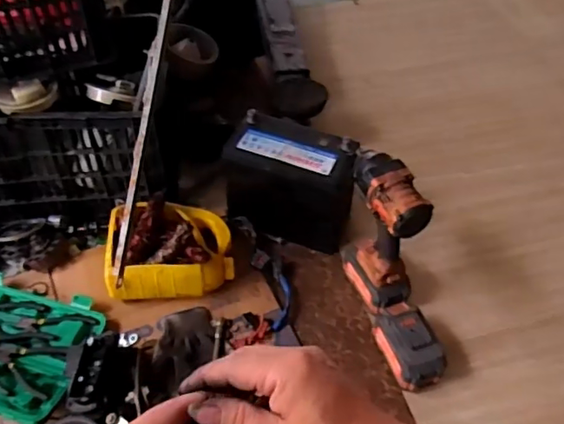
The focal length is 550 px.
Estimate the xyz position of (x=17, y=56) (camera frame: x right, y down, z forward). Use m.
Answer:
(-0.478, -0.282, 1.002)

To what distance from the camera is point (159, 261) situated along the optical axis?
97.7 centimetres

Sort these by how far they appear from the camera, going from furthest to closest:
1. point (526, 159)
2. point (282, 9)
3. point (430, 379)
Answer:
point (282, 9), point (526, 159), point (430, 379)

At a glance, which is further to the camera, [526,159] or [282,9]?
[282,9]

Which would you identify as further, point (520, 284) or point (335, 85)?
point (335, 85)

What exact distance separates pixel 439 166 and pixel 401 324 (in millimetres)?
572

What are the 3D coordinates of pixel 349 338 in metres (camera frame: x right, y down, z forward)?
(0.123, 0.231, 1.012)

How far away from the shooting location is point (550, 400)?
35.91 inches

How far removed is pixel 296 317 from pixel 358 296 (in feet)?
0.403

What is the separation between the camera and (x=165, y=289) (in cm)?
97.8

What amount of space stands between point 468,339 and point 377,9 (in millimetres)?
1064

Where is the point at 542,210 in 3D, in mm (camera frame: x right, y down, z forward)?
(564, -3, 1196)

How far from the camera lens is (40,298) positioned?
1012mm

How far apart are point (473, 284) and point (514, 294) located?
0.076 m

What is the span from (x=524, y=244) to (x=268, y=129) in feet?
1.882

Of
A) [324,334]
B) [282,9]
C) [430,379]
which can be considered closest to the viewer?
[430,379]

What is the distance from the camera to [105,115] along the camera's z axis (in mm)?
978

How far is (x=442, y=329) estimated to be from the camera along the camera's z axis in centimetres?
99.0

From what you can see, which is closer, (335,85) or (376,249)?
(376,249)

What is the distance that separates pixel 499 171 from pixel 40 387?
1.072 meters

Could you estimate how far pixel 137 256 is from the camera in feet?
3.235

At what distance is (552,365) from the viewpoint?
0.948 metres

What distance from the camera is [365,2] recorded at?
68.96 inches
